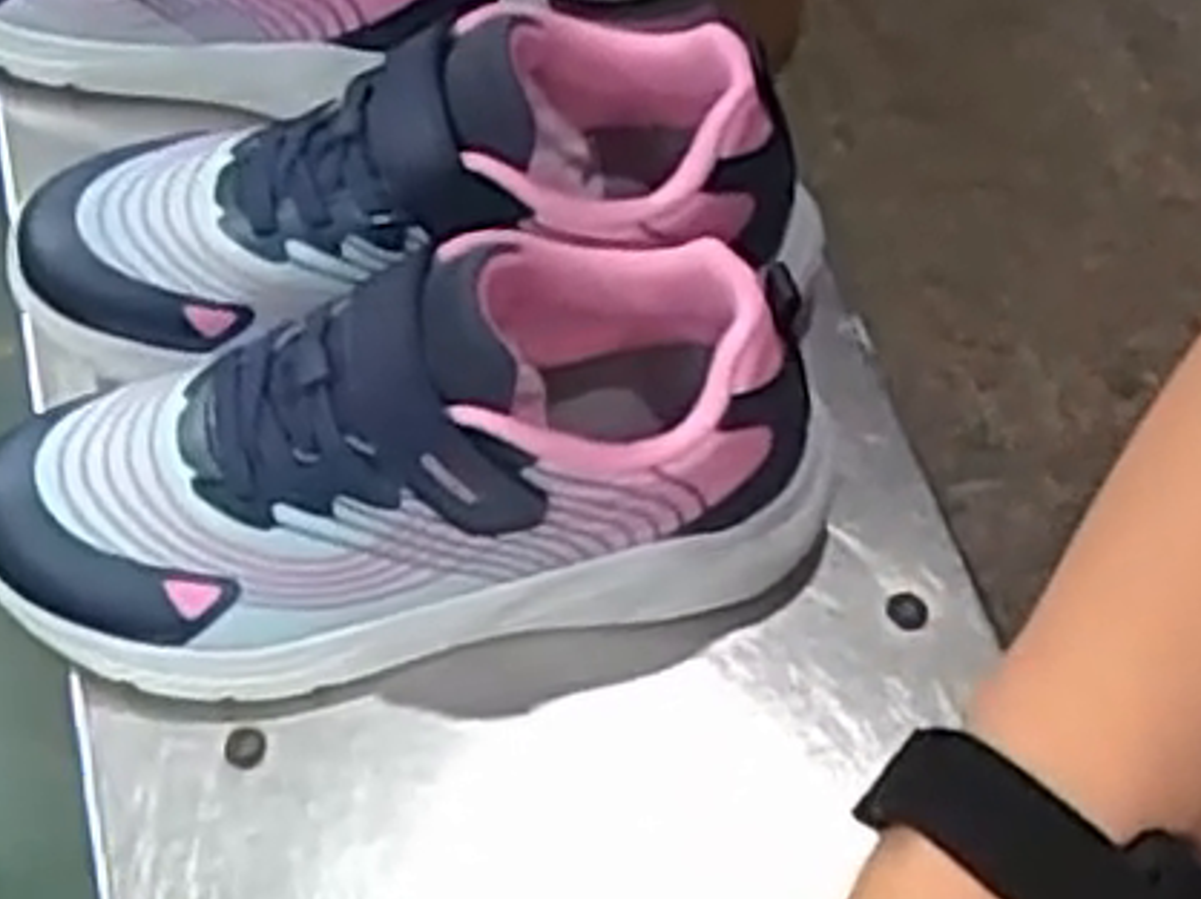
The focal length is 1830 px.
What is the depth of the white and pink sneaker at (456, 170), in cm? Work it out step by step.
Opposite edges: (12, 230), (791, 136)
Actual size across the line of sight ≈ 23.9 cm
Apparent size = √((791 − 12)² + (230 − 136)²) = 785 px
Depth = focal length × actual size ÷ apparent size = 1830 × 23.9 ÷ 785 = 55.7 cm
